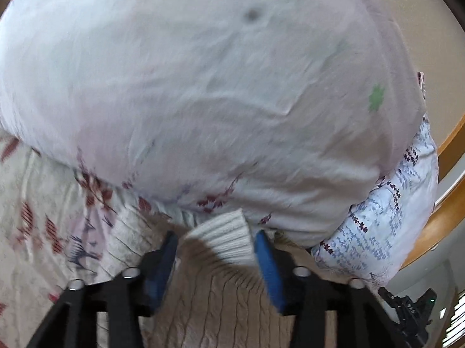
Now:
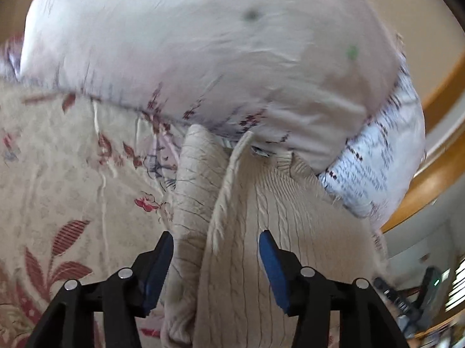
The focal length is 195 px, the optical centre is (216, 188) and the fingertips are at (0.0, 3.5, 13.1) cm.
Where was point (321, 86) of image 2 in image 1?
[324, 154]
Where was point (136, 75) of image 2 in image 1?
[54, 133]
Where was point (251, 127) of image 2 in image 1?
[215, 208]
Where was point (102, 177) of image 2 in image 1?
[18, 260]
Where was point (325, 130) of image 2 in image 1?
[323, 206]
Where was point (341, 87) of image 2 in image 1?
[353, 150]
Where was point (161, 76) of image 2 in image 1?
[77, 137]
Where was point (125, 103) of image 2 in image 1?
[60, 161]
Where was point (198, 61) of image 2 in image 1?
[119, 117]
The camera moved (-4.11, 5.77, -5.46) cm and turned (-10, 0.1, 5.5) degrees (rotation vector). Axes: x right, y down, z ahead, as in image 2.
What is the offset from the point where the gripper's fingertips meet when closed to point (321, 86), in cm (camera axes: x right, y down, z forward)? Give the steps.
Match in image 1: (324, 154)
Lens distortion: too large to triangulate
Depth by eye ≈ 16.7 cm
Right of the camera ≈ 11.2 cm
Down from the camera ≈ -10.9 cm
Offset = (right, down, depth) − fingertips = (11.2, -10.9, 16.7) − (0.0, 3.5, 13.1) = (11.2, -14.4, 3.6) cm
Between the fingers? no
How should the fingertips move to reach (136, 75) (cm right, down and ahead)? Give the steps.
Match in image 1: (54, 133)
Lens distortion: too large to triangulate
Depth by eye ≈ 14.0 cm
Right of the camera ≈ -7.0 cm
Down from the camera ≈ -9.9 cm
Offset = (right, down, depth) − fingertips = (-7.0, -9.9, 14.0) − (0.0, 3.5, 13.1) = (-7.0, -13.4, 0.9) cm
Between the fingers? no
